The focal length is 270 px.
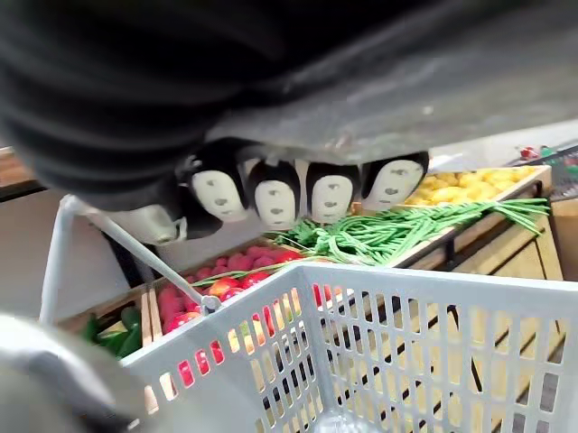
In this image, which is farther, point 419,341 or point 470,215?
point 470,215

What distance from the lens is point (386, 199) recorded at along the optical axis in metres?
0.092

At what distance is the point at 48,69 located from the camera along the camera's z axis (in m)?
0.046

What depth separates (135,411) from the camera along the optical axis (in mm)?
135

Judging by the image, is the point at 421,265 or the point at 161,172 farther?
the point at 421,265

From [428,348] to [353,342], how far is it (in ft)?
0.226

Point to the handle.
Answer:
(136, 253)

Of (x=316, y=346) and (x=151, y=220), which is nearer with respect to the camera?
(x=151, y=220)

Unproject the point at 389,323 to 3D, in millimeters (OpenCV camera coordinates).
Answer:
(104, 93, 264)

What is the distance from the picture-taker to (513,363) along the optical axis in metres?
0.194

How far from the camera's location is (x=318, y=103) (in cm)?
6.0

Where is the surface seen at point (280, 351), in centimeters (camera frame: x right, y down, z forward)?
(-0.2, 12.3, 27.0)

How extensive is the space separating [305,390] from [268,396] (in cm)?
4.6

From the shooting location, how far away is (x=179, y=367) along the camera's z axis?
8.28 inches

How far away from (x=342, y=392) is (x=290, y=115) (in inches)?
12.18

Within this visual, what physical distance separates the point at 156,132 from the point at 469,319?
22.3 cm

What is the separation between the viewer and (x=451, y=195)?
1.017 meters

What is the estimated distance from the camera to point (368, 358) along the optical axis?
270 millimetres
